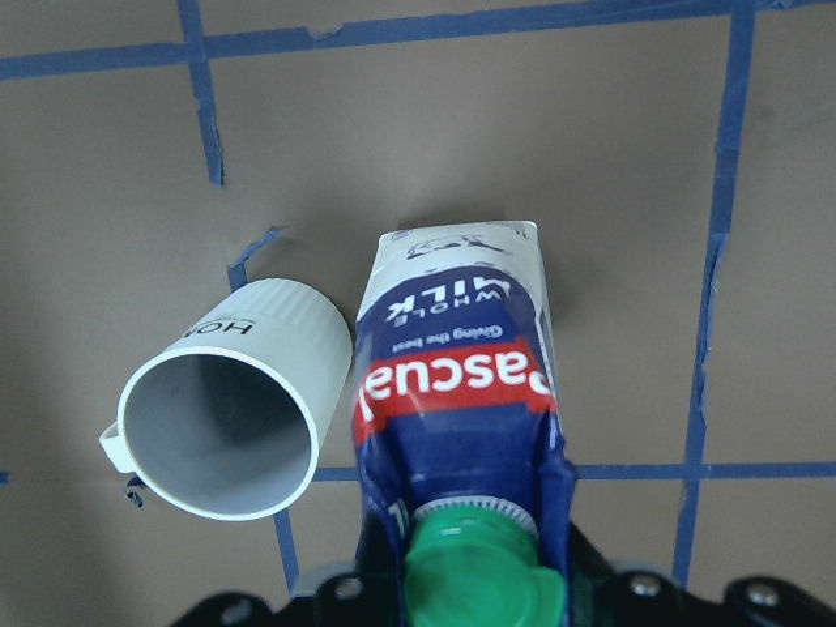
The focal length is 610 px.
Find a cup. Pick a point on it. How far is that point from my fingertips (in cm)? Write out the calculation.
Where the fingertips would meet: pixel (465, 532), depth ≈ 16.0 cm
Cup: pixel (222, 423), depth ≈ 31.2 cm
Forward = object depth - fingertip depth = 31.2 - 16.0 = 15.2 cm
Right of the fingertips ≈ -11.3 cm
Down from the fingertips ≈ -0.1 cm
Total distance = sqrt(forward^2 + right^2 + down^2) = sqrt(15.2^2 + (-11.3)^2 + (-0.1)^2) = 18.9 cm
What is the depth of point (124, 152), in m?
0.31
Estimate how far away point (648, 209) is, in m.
0.29
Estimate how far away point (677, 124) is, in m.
0.28
